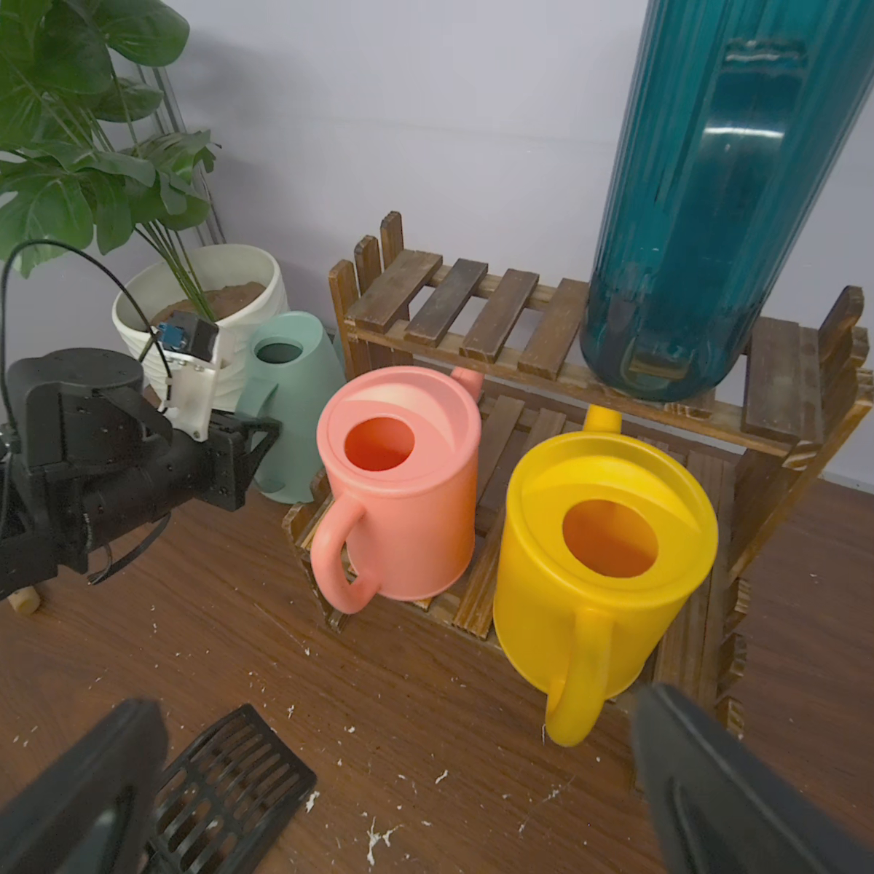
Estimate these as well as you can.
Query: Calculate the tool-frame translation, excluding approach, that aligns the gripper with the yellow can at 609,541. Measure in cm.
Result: right by 11.0; down by 6.2
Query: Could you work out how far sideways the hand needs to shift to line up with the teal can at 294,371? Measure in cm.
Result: left by 9.1
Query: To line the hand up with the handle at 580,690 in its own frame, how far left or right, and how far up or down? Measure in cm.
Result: right by 8.1; down by 9.0
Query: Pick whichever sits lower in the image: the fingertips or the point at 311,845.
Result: the point at 311,845
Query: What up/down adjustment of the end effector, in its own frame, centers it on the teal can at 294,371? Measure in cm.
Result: down by 7.2
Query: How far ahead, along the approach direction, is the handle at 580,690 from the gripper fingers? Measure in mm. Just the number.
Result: 77
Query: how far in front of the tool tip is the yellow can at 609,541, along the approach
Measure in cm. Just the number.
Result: 13.4
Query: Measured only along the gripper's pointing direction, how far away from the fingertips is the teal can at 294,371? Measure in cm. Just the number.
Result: 39.7
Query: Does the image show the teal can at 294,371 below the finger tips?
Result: no
